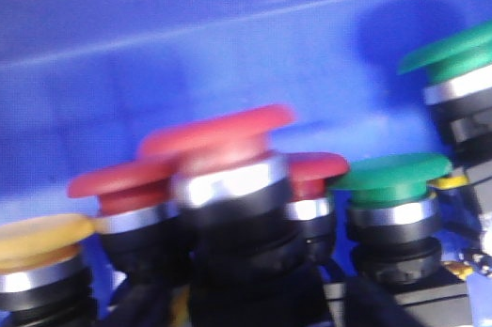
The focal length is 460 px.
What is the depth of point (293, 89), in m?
0.163
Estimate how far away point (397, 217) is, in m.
0.137
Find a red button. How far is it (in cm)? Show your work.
Position in the image: (131, 186)
Endpoints: (119, 165), (129, 210)
Size in pixels = √((129 − 119)² + (210 − 165)²) = 46 px
Actual size ≈ 1.3 cm
Depth = focal length × actual size ÷ size in pixels = 460 × 1.3 ÷ 46 = 13.0 cm
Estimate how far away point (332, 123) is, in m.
0.164
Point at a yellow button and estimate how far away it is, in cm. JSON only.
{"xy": [34, 242], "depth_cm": 12.6}
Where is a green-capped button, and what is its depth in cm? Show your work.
Position in the image: (477, 46)
Endpoints: (459, 32), (474, 68)
Size in pixels = √((474 − 459)² + (68 − 32)²) = 39 px
Actual size ≈ 1.2 cm
Depth = focal length × actual size ÷ size in pixels = 460 × 1.2 ÷ 39 = 14.2 cm
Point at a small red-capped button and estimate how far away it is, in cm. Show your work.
Position in the image: (310, 168)
Endpoints: (317, 152), (322, 196)
Size in pixels = √((322 − 317)² + (196 − 152)²) = 44 px
Actual size ≈ 1.3 cm
Depth = focal length × actual size ÷ size in pixels = 460 × 1.3 ÷ 44 = 13.6 cm
